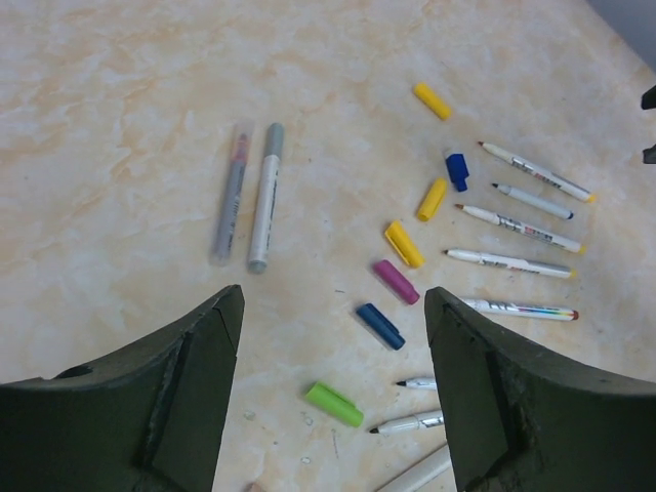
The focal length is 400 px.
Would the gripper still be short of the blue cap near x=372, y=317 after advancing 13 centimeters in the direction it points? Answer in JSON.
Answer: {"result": false}
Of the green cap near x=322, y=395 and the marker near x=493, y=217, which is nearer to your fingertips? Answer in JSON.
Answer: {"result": "green cap"}
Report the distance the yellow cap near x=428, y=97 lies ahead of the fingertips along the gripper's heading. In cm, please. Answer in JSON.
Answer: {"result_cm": 26.9}
